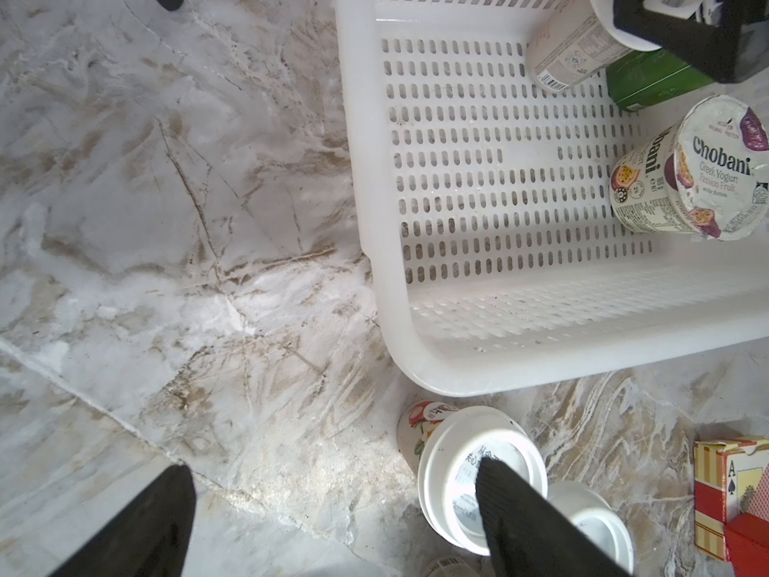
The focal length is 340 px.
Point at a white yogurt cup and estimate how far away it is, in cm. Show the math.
Pixel: (447, 438)
Edges: (421, 509), (510, 418)
Span in the image = √((510 - 421)² + (509 - 418)²) = 127 px
Actual span ≈ 6.5 cm
Distance = focal length · actual span / span in the image = 340 · 6.5 / 127 = 17.4 cm
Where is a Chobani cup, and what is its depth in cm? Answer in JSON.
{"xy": [693, 183], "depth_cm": 22.4}
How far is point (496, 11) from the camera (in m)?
0.244
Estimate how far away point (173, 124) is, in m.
0.215
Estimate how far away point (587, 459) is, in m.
0.282
